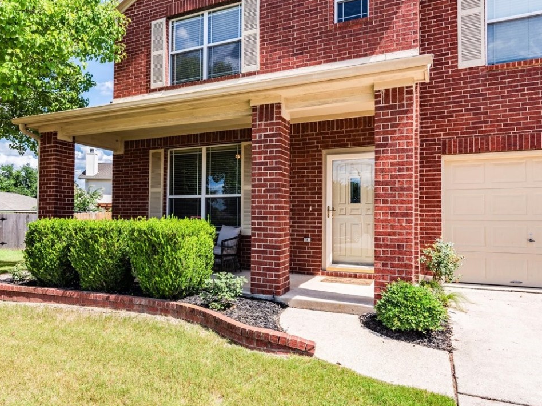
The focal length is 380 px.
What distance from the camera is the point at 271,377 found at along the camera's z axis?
3357 mm

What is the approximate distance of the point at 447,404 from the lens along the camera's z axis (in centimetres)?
295

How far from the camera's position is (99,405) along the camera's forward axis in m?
2.96

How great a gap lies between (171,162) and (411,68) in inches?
231

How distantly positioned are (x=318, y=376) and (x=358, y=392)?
0.38m

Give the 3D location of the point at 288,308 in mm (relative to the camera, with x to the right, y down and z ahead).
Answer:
(237, 1462, 5263)

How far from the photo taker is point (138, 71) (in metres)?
8.75

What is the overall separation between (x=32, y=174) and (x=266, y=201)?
2305 inches

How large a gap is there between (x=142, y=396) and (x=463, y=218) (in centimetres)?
584

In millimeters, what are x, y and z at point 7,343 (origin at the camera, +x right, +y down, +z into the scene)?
(-3016, 1608, 4190)

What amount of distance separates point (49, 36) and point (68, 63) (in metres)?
1.75

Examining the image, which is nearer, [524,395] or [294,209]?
[524,395]

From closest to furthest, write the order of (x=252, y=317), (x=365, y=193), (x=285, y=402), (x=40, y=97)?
1. (x=285, y=402)
2. (x=252, y=317)
3. (x=365, y=193)
4. (x=40, y=97)

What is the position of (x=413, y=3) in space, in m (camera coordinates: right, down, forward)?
(2.40, -3.36, 6.56)

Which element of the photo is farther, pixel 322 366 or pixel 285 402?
pixel 322 366

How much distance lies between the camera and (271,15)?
7563mm

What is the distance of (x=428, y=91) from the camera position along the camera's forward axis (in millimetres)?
6813

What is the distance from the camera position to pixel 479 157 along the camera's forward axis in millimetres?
6576

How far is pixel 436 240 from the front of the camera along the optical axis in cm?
635

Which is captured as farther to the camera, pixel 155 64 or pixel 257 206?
pixel 155 64

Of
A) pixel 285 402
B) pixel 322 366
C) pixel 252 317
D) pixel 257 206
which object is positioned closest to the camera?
pixel 285 402

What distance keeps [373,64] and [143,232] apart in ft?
12.3

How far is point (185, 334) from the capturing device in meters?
4.32
